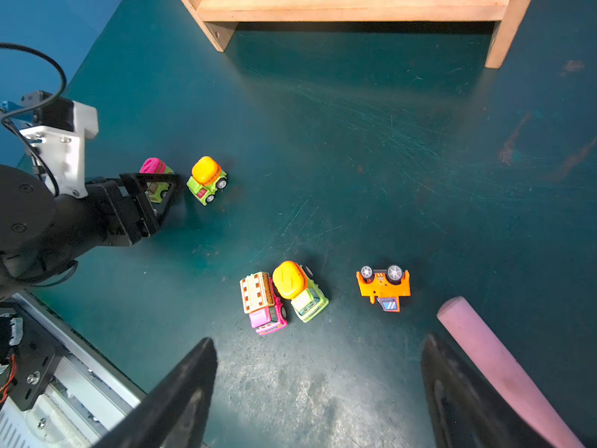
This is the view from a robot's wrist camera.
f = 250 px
How far from the camera would you say the pink truck at (262,302) is? -> 23.3 cm
Am I right that the pink scoop handle at (495,369) is closer to the camera than the orange drum at (207,179), or not? -> Yes
Estimate the distance that separates the orange drum at (207,179) and the pink truck at (262,302). -> 15.3 cm
How far is the pink scoop handle at (495,369) away from the spot at (223,111)? -> 39.9 cm
Now determine: the spot at (66,365) or the orange vehicle at (382,286), which is farther from the camera? -> The spot at (66,365)
